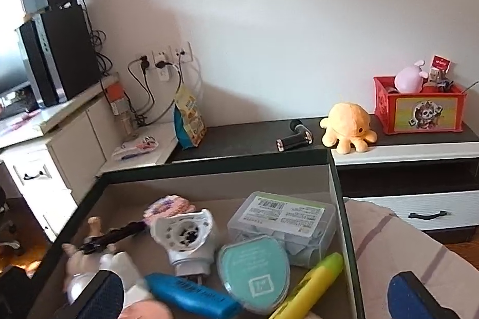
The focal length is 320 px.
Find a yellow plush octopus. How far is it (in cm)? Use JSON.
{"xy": [347, 126], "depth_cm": 100.4}
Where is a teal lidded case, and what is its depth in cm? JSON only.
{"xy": [254, 278], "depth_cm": 23.1}
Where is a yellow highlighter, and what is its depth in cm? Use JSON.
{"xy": [301, 304], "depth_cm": 20.2}
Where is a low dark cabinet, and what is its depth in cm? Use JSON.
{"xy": [408, 162], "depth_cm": 94.9}
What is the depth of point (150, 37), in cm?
118.0
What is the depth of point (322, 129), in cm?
115.7
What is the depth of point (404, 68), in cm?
112.4
